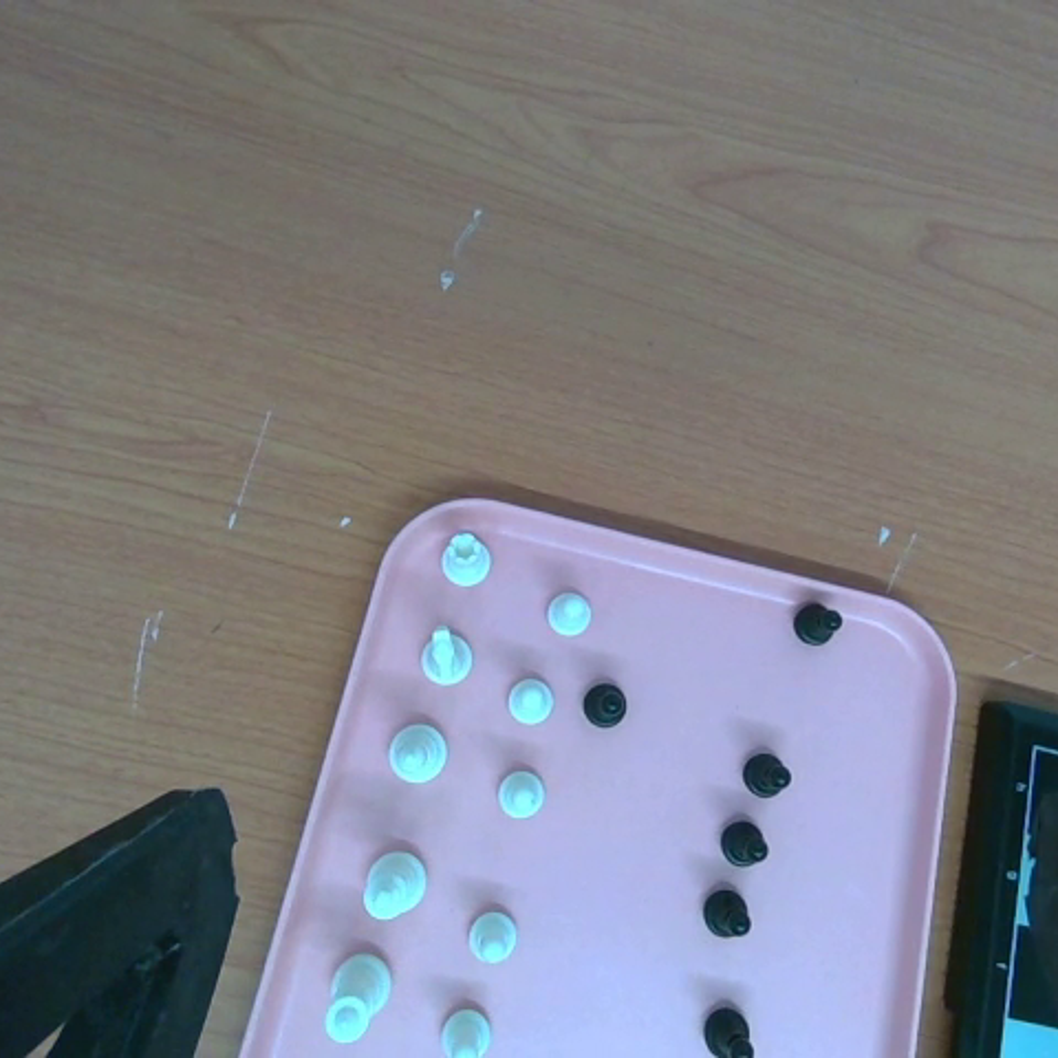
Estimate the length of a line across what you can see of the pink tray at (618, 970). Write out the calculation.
True span ~ 22.2 cm
Edge pixels: (323, 773), (938, 842)
Apparent span = sqrt((938 - 323)**2 + (842 - 773)**2) = 619 px
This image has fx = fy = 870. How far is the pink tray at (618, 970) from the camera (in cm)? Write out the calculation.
Distance from the camera = focal length * true span / apparent span = 870 * 22.2 / 619 = 31.2 cm
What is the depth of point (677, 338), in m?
0.358
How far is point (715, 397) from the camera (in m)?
0.354
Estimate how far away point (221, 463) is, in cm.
31.8
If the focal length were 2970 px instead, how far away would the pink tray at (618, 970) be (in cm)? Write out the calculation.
Distance from the camera = focal length * true span / apparent span = 2970 * 22.2 / 619 = 106.5 cm
